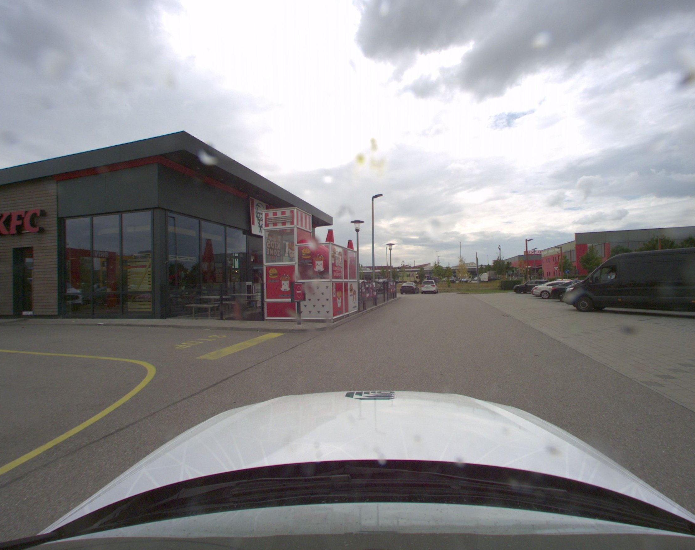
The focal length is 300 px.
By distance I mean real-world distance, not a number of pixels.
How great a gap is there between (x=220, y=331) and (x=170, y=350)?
7.66 ft

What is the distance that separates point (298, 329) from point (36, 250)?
12810 millimetres

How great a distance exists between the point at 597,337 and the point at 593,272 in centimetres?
719

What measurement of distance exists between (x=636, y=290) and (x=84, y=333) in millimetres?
19767

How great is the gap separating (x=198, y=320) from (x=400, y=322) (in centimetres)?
704

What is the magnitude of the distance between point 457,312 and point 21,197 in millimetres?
19478

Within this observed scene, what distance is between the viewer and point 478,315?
1209 cm

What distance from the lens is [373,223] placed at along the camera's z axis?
1642 centimetres

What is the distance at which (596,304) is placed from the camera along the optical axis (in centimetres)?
1271

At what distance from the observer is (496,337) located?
7.57m

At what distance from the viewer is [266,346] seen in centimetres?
690

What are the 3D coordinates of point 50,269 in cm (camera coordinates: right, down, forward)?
(-1212, -24, 1316)

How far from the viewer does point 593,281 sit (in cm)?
1281

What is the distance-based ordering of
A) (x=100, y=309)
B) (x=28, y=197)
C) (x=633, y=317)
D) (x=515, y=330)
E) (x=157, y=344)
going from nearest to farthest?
(x=157, y=344) → (x=515, y=330) → (x=633, y=317) → (x=28, y=197) → (x=100, y=309)

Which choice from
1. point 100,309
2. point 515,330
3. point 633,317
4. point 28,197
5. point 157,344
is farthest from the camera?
point 100,309

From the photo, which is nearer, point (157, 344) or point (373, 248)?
point (157, 344)

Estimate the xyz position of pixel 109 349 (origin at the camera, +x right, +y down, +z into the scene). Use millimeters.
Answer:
(-5315, 1651, 7114)

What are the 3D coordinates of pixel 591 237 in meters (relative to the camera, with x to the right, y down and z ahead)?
(57.78, -8.71, 67.42)

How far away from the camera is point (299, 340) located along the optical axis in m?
7.42

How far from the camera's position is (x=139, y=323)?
10598mm

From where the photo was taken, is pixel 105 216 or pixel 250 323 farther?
pixel 105 216

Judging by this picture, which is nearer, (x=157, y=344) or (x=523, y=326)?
(x=157, y=344)

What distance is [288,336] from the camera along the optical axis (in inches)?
316
